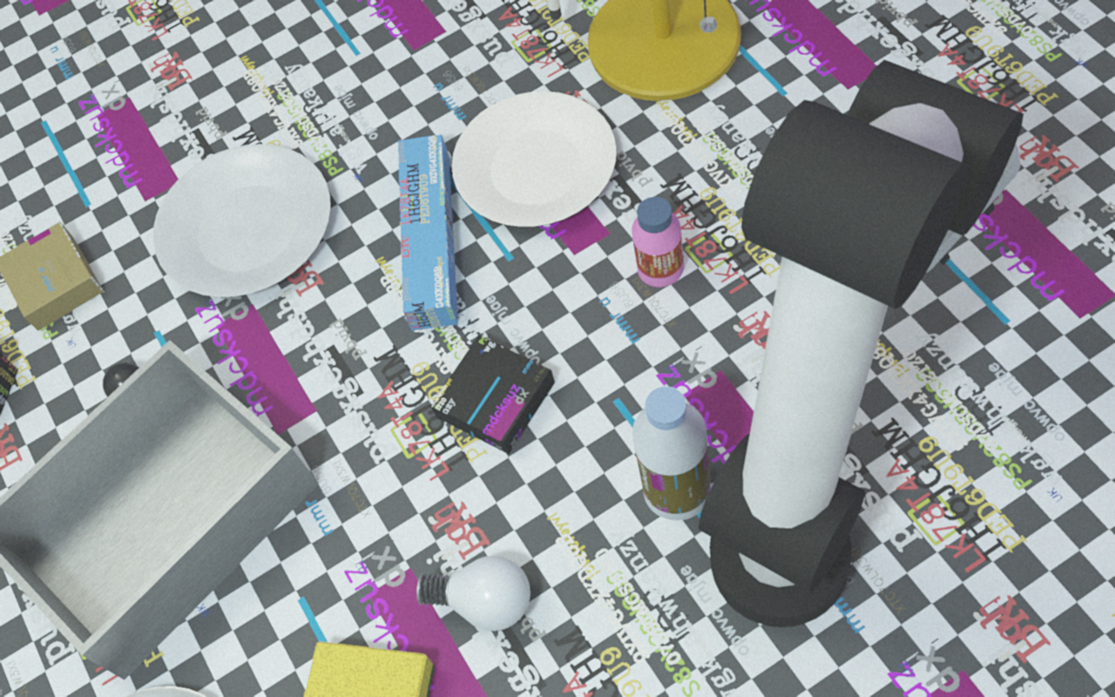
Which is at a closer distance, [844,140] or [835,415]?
[844,140]

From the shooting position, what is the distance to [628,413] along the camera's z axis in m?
1.139

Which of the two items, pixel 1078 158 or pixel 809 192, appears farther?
pixel 1078 158

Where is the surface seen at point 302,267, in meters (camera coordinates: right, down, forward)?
(-0.247, -0.079, 1.260)

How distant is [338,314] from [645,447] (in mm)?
381

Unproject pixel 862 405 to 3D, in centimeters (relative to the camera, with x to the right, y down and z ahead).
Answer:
(26.2, 4.9, 111.3)

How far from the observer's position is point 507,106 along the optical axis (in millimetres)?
1298

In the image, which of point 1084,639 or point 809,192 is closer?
point 809,192

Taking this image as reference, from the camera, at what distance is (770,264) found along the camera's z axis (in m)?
1.191

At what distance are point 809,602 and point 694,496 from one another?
123mm

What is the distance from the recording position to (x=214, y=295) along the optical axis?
1.231m

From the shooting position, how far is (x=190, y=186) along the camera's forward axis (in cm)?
130.5

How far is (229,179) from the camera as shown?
1312 millimetres

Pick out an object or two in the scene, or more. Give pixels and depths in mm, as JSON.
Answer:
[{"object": "box", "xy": [493, 394], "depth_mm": 1135}]

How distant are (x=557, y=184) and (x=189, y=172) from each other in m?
0.375

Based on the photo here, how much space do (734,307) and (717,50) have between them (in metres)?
0.291

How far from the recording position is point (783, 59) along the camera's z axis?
1.302m

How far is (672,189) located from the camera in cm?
124.5
